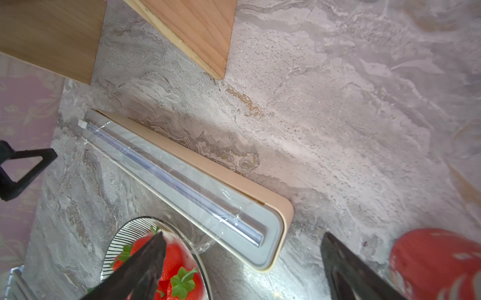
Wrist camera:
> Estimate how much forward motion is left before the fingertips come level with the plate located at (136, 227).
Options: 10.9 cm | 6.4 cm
10.9 cm
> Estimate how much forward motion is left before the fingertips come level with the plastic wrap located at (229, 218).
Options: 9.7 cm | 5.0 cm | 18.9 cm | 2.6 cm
5.0 cm
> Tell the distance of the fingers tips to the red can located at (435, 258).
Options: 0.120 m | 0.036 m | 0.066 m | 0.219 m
0.120 m
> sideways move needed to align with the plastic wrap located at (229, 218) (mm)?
11 mm left
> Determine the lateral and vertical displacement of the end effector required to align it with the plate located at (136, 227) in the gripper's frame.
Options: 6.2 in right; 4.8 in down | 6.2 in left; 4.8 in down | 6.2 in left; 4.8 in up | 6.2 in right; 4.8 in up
6.2 in left; 4.8 in down
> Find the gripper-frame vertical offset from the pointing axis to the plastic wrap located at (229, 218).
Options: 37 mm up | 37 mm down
37 mm down
